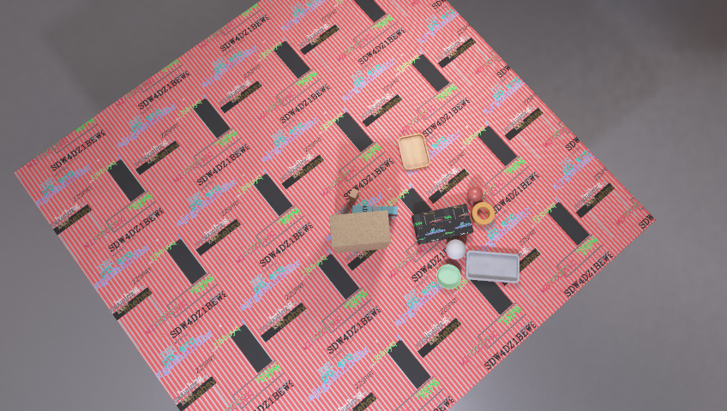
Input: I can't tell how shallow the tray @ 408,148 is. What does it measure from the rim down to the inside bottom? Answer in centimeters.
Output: 1.0
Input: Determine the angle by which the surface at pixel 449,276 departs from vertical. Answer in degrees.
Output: 90
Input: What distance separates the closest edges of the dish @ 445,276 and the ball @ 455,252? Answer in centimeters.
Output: 1.4
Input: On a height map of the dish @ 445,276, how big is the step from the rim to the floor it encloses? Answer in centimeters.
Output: 1.0
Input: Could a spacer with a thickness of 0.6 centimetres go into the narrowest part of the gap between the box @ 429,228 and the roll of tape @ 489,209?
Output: yes
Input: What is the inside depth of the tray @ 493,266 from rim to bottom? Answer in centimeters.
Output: 0.8
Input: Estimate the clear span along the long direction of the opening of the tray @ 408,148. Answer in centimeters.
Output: 8.3
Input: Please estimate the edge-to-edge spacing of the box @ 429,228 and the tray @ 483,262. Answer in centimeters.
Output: 4.0
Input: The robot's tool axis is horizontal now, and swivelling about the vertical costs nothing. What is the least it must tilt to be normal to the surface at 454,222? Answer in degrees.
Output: 90
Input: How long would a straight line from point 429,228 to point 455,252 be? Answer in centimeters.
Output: 8.4
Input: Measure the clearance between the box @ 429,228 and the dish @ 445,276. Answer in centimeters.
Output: 6.0
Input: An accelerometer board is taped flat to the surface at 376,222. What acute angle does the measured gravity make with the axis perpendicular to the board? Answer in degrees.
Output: 0
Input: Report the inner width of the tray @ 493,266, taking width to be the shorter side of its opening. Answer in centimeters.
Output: 6.0
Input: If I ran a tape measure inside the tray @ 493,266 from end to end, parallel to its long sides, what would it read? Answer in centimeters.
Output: 11.8
